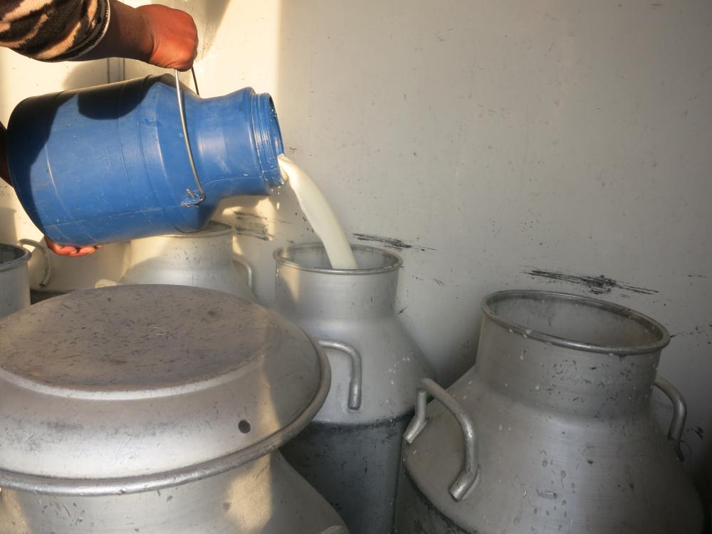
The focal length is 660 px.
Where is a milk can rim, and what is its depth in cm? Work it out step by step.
Pixel: (569, 342)
Endpoints: (481, 305), (669, 339)
Apparent span = √((669 - 481)² + (339 - 305)²) = 191 px
Real span ≈ 21.6 cm
Depth = focal length · real span / apparent span = 660 · 21.6 / 191 = 74.6 cm
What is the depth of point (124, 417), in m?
0.559
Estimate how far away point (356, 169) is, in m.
1.152
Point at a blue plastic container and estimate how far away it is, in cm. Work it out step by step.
Pixel: (137, 157)
Endpoints: (11, 170), (280, 142)
Apparent span = √((280 - 11)² + (170 - 142)²) = 270 px
Real span ≈ 34.3 cm
Depth = focal length · real span / apparent span = 660 · 34.3 / 270 = 83.8 cm
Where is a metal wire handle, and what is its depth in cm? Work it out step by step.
Pixel: (200, 191)
Endpoints: (176, 68), (194, 206)
Apparent span = √((194 - 176)² + (206 - 68)²) = 139 px
Real span ≈ 17.7 cm
Depth = focal length · real span / apparent span = 660 · 17.7 / 139 = 84.0 cm
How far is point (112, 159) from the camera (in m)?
0.827
